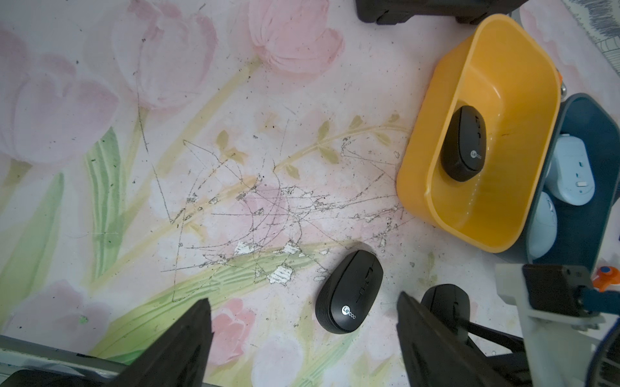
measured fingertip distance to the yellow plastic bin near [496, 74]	40.5 centimeters
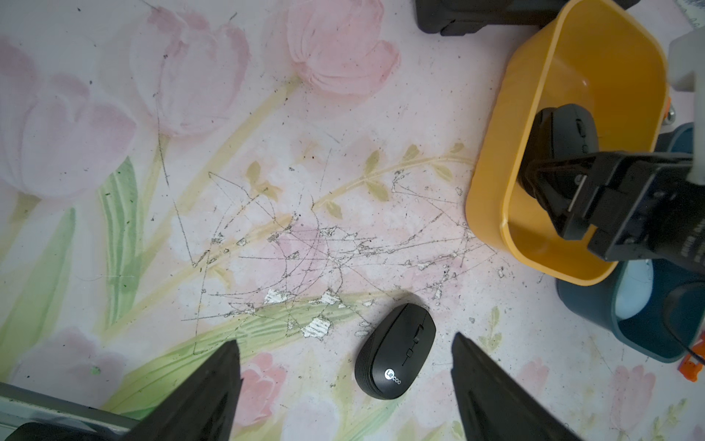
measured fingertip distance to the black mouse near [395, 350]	16.6 centimeters
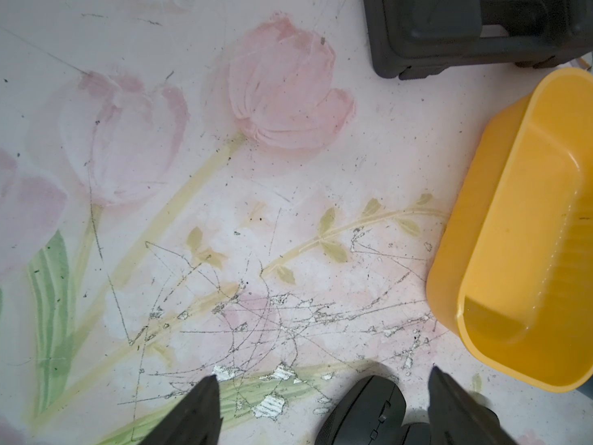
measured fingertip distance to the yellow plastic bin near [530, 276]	30.1 centimeters
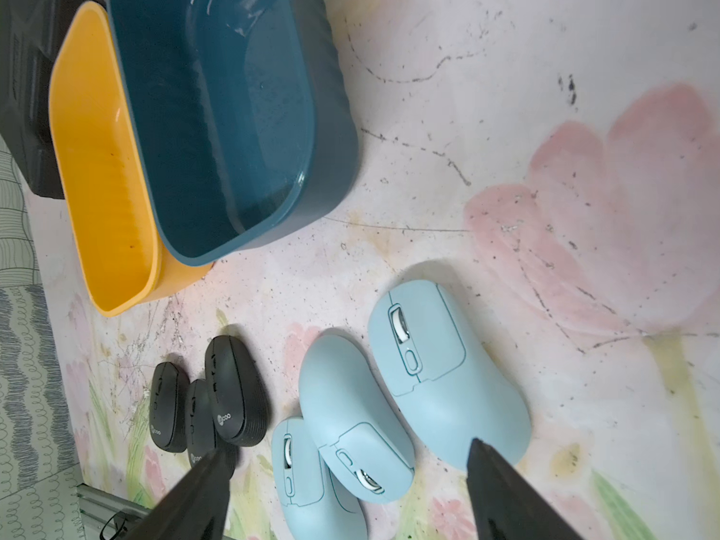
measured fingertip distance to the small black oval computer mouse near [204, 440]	27.4 centimeters
